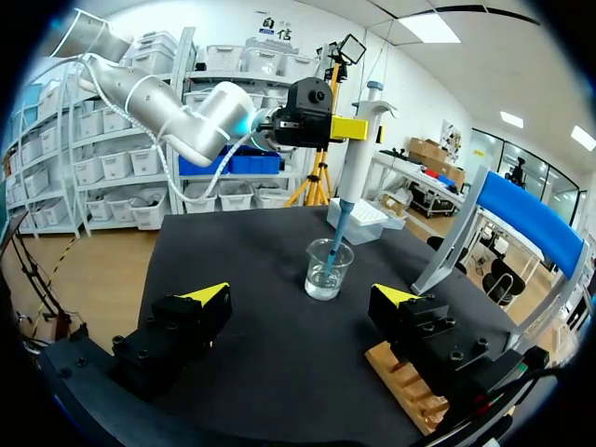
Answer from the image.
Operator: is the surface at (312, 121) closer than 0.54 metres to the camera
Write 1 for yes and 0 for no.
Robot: 1
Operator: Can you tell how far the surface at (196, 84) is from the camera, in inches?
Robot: Approximately 52.6 inches.
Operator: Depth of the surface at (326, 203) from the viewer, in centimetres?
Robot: The depth is 170.0 centimetres.
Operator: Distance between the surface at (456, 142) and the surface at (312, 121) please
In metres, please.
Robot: That's roughly 5.161 metres.
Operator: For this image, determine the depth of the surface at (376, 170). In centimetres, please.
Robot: Depth: 276.9 centimetres.
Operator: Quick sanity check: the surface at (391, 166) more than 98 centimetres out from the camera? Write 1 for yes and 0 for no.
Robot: 1
